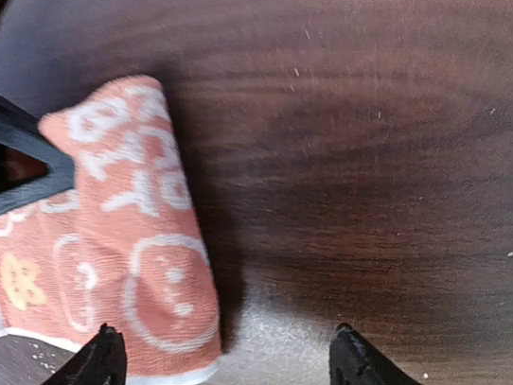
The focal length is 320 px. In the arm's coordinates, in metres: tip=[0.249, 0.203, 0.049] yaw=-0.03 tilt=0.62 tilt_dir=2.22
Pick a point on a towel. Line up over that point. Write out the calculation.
Towel: at (109, 251)
Spot straight below the gripper: (262, 307)
Gap right in the picture: about -0.059 m
Gap up in the picture: about 0.025 m
Picture right, in the arm's axes = (cos(yaw), sin(yaw)) = (cos(-0.03), sin(-0.03)) = (1.000, -0.030)
Picture up, in the arm's axes = (-sin(yaw), cos(yaw)) = (0.030, 1.000)
Move = gap right * picture right + gap up * picture up = -0.059 * (1.000, -0.030) + 0.025 * (0.030, 1.000) = (-0.058, 0.027) m
Target = tip + move = (0.249, 0.203) + (-0.058, 0.027) = (0.191, 0.230) m
Distance to move = sqrt((-0.058)^2 + 0.027^2) = 0.064 m
Lined up to begin with (within 0.02 m)? 0.064 >= 0.02, so no
